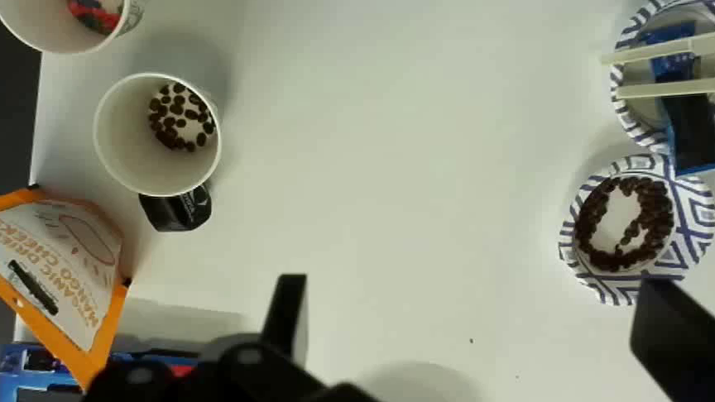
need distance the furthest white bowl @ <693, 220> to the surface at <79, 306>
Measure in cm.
Best guess: 54.5 cm.

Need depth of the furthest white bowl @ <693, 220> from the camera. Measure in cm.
The furthest white bowl @ <693, 220> sits about 58.2 cm away.

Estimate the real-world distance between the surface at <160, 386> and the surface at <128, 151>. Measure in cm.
They're about 40.1 cm apart.

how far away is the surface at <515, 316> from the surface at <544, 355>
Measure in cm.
Close to 5.9 cm.

